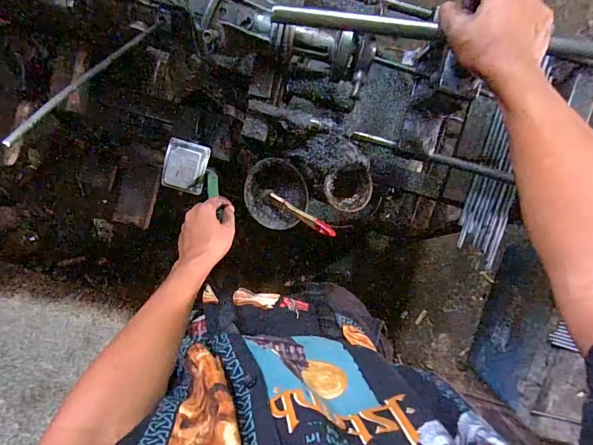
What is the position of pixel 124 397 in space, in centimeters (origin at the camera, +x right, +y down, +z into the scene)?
(-15.1, 15.3, 32.6)

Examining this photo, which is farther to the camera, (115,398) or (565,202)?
(115,398)

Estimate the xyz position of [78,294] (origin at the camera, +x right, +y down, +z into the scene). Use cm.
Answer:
(-70.8, 23.3, 119.7)

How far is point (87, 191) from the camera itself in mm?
1234

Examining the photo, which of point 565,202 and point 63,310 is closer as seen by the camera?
point 565,202

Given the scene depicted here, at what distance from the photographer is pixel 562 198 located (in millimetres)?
282

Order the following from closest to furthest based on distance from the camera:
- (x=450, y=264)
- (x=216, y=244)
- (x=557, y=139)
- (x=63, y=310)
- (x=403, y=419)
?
(x=403, y=419) → (x=557, y=139) → (x=216, y=244) → (x=450, y=264) → (x=63, y=310)

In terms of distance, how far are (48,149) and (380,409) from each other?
1336 mm

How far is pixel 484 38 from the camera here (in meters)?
0.38

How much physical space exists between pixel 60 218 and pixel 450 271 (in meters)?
1.22

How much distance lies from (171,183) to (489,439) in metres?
0.56

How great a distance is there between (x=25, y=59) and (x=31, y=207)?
2.647 feet

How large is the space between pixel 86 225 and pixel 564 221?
4.405ft

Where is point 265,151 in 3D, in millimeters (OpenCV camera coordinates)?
(-58, -128, 683)

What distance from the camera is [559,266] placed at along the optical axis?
0.27 metres

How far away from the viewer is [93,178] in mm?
1196

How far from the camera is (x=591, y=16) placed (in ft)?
4.41

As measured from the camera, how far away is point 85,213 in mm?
1264

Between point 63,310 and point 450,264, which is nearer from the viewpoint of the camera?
point 450,264

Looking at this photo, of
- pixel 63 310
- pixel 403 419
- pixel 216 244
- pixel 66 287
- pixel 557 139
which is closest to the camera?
pixel 403 419

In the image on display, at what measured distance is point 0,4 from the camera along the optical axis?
0.54m

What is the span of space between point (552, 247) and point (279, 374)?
0.23 meters

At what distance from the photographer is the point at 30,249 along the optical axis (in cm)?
122.3
